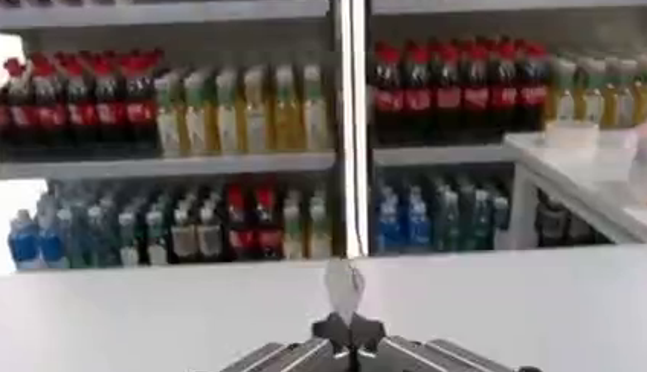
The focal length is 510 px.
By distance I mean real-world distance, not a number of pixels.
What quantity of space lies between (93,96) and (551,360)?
120.5 cm

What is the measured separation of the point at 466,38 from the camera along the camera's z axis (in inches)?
59.28

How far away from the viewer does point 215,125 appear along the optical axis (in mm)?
1277

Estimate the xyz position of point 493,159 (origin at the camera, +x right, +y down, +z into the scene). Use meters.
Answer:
(0.427, -0.066, 1.263)

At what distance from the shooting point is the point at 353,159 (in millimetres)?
1160

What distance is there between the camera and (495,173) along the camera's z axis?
58.05 inches

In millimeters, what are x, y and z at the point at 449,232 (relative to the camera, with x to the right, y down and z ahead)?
(333, 124, 1321)

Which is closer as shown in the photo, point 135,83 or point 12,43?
point 135,83

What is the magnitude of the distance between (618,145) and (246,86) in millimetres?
829

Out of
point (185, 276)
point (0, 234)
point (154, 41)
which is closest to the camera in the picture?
point (185, 276)

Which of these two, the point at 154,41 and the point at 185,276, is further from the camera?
the point at 154,41

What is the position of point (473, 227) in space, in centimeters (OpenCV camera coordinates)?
(39.9, 11.2, 132.6)

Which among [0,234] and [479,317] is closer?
[479,317]

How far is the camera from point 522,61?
123.9 cm

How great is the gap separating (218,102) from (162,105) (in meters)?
0.14

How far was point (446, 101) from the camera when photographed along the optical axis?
1250 mm

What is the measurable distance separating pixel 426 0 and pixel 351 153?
384mm

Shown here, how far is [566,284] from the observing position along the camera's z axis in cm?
47.3

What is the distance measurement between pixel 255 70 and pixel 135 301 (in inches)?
36.19

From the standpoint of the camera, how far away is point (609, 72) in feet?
4.06

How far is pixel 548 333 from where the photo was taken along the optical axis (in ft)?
1.30

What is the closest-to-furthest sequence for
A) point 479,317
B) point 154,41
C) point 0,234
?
point 479,317 → point 154,41 → point 0,234

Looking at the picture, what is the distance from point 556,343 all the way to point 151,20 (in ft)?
3.67
